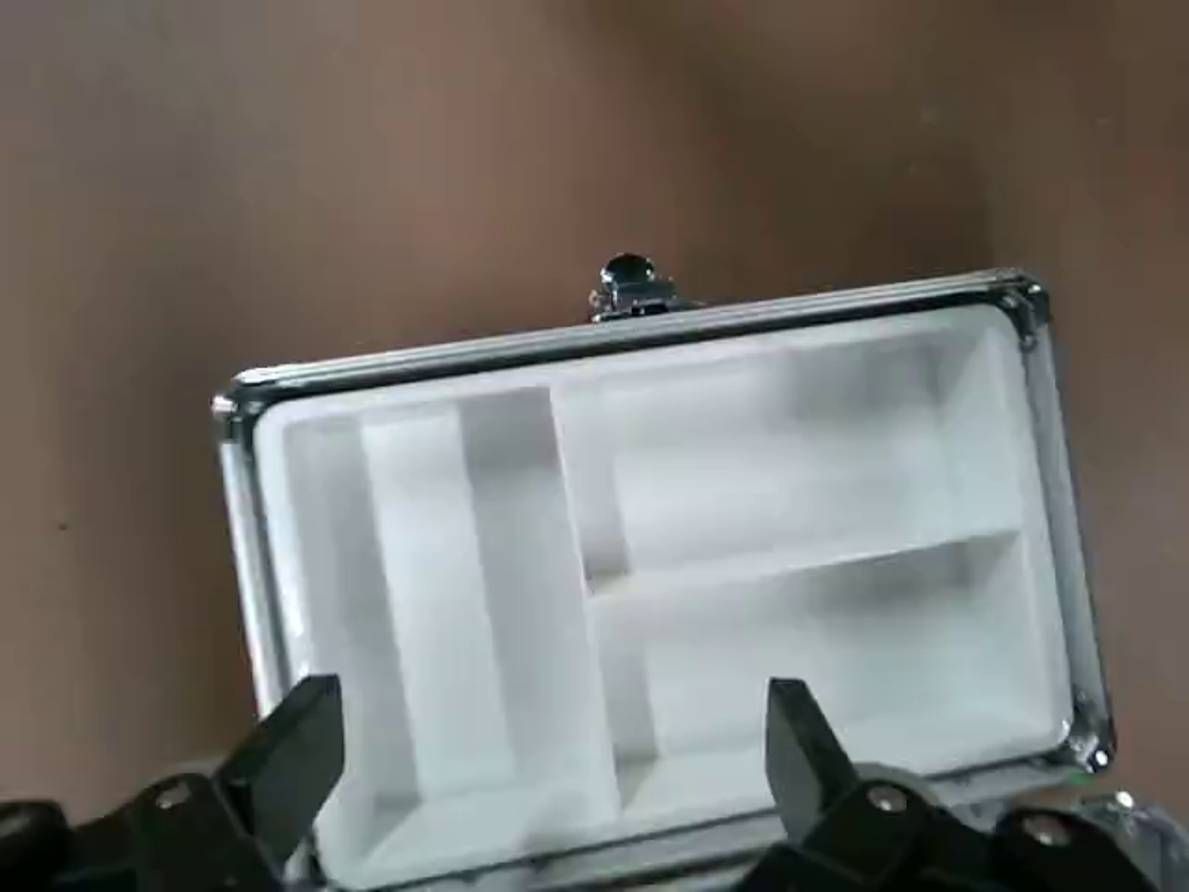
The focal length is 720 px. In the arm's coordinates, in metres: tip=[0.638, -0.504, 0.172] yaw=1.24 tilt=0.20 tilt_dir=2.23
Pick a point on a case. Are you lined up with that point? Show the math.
Case: pixel (554, 549)
Going straight down, the gripper lands at: (549, 619)
Offset right in the picture ≈ 0.001 m
Offset up in the picture ≈ 0.024 m
Picture right, in the arm's axes = (cos(yaw), sin(yaw)) = (cos(1.24), sin(1.24)) = (0.325, 0.946)
Picture up, in the arm's axes = (-sin(yaw), cos(yaw)) = (-0.946, 0.325)
Move = offset right × picture right + offset up × picture up = 0.001 × (0.325, 0.946) + 0.024 × (-0.946, 0.325) = (-0.022, 0.009) m
New position = tip + move = (0.638, -0.504) + (-0.022, 0.009) = (0.616, -0.495) m
Length of the move = √((-0.022)² + 0.009²) = 0.024 m
Lined up (within 0.02 m)? 0.024 ≥ 0.02, so no
